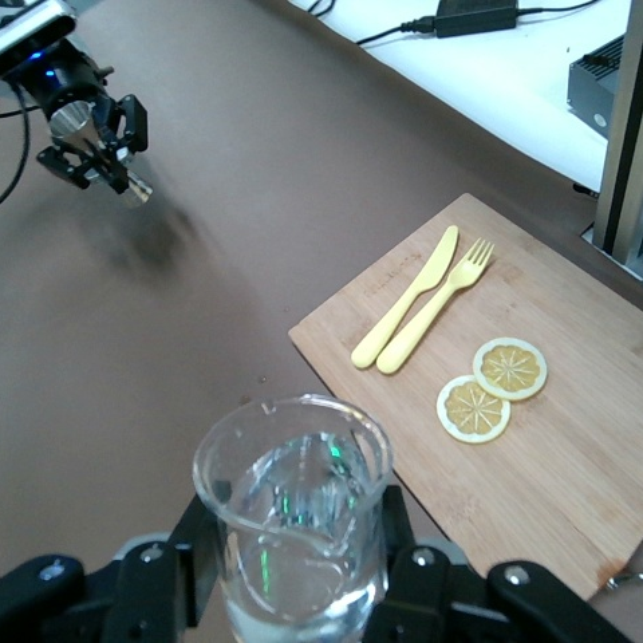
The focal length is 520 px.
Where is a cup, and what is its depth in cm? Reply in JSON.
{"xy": [291, 472], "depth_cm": 15.6}
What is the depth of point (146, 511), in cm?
48.6
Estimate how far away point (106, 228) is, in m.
0.725
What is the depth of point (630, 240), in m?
0.428
